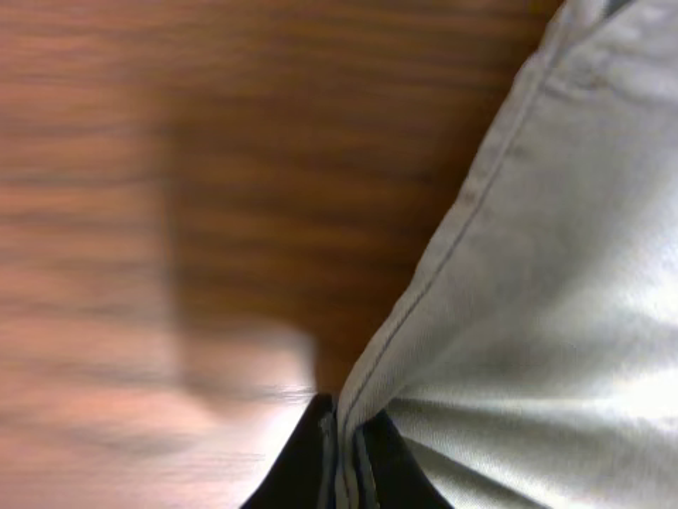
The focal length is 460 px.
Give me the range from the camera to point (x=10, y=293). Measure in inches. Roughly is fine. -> around 4 inches
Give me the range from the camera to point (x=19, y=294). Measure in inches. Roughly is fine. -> around 4 inches
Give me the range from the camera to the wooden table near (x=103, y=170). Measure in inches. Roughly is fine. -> around 4 inches
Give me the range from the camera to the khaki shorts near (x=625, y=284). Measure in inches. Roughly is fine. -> around 5 inches
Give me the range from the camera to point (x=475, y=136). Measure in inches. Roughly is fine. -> around 4 inches
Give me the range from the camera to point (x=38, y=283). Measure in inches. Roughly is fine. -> around 4 inches
